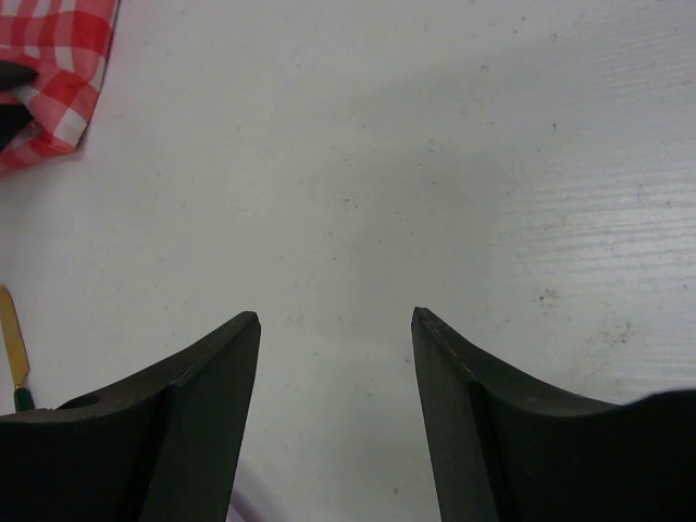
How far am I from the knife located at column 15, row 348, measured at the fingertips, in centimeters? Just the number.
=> 38.4
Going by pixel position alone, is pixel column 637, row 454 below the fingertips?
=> yes
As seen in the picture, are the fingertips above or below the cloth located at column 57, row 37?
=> below
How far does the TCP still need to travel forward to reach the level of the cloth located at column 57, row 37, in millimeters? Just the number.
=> 310
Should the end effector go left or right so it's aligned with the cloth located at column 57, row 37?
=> left
